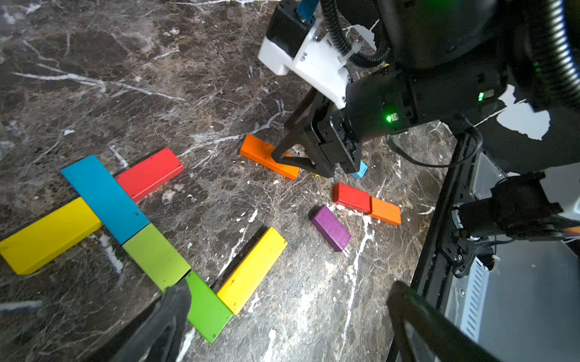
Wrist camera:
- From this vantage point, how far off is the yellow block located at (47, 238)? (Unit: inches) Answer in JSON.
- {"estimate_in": 6.9}
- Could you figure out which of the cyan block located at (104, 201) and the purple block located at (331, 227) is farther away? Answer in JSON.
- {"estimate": "purple block"}
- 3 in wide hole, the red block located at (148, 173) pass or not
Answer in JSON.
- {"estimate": true}
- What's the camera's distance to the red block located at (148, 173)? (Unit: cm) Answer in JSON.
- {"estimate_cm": 22.4}
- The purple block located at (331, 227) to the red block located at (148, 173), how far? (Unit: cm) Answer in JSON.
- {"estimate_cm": 23.5}
